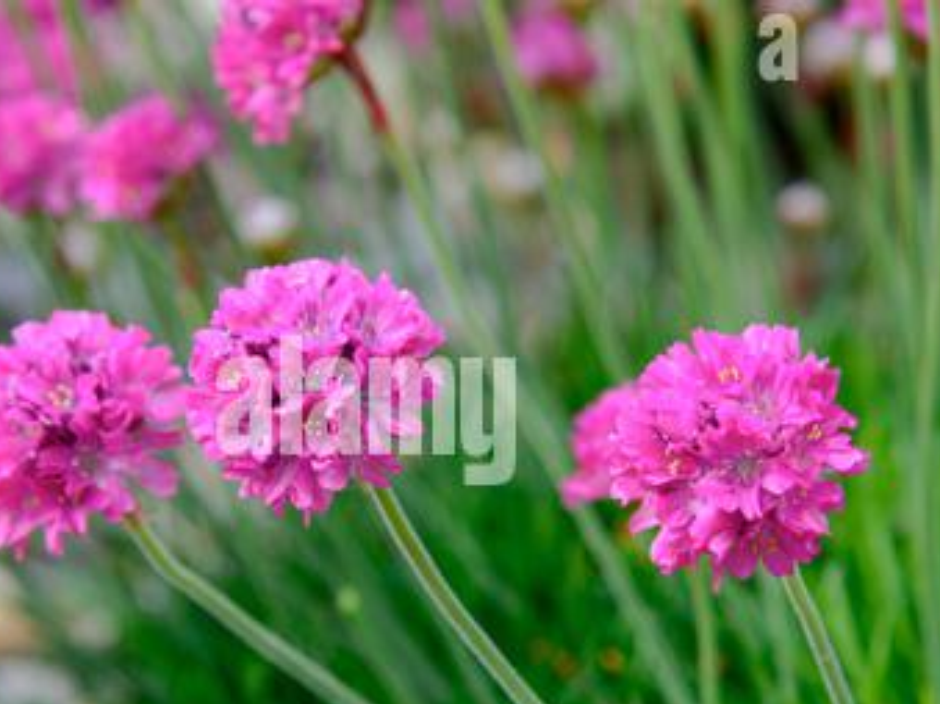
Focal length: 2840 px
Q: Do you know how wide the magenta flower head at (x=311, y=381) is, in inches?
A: 0.9
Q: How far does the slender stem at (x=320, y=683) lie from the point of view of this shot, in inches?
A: 12.1
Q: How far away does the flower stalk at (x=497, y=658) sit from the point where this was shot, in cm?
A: 28.7
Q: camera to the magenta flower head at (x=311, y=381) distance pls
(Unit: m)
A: 0.262
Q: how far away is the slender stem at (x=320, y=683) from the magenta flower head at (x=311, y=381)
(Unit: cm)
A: 5.6
